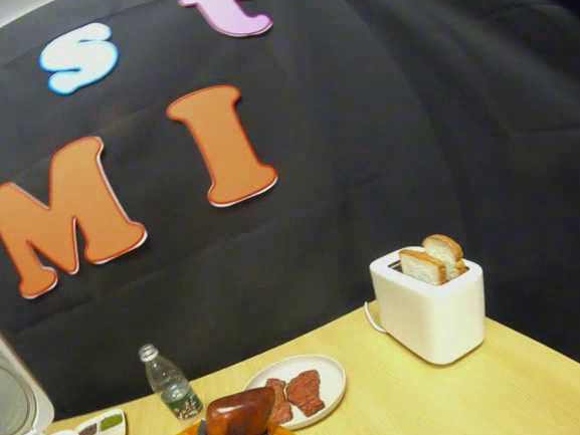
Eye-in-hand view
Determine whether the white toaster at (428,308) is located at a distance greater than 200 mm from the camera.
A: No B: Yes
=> B
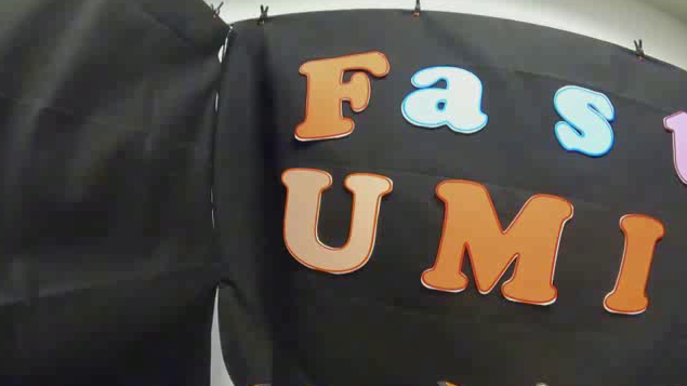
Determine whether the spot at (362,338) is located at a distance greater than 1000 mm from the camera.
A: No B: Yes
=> A
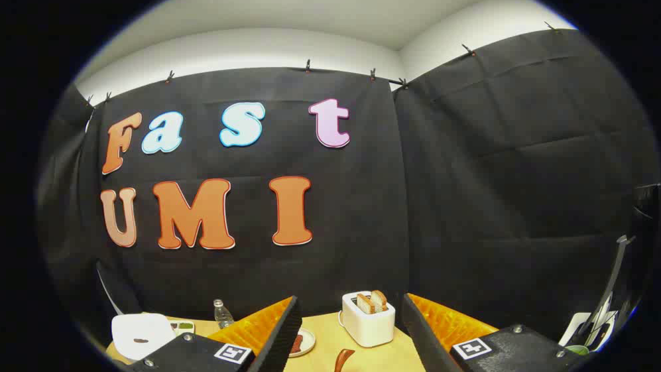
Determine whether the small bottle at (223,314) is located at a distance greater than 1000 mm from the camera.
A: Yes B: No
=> B
